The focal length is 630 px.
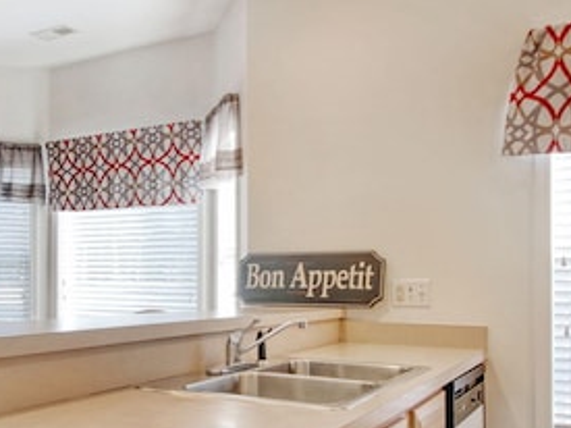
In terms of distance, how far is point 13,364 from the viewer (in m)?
1.28

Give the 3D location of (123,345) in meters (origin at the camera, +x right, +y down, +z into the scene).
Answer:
(-0.42, 0.34, 1.58)

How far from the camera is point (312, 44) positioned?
3.13m

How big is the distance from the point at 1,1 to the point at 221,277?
6.44 feet

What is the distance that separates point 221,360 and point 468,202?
1349mm

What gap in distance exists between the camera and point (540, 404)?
2.57 metres

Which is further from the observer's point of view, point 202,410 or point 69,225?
point 69,225

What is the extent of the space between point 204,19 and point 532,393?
2.68 m

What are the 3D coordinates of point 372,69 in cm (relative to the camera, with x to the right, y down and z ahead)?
(37, -63, 301)

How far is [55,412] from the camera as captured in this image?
1271mm

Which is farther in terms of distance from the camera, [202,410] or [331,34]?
[331,34]

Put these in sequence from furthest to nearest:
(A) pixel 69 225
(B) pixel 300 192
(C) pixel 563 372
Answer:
(A) pixel 69 225 > (B) pixel 300 192 > (C) pixel 563 372

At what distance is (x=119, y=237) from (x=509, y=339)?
256 centimetres

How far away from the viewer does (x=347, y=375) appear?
7.23 ft

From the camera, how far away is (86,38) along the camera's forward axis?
13.2 ft

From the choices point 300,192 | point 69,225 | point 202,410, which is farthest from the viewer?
point 69,225

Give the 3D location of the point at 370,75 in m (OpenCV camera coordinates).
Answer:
(0.36, -0.60, 3.01)

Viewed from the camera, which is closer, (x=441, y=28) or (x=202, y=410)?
(x=202, y=410)

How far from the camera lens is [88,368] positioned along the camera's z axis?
146 cm

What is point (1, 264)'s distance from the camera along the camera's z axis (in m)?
4.26

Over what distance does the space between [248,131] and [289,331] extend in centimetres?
120

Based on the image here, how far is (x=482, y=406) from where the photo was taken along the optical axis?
2590 millimetres

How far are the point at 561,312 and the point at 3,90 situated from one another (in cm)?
379
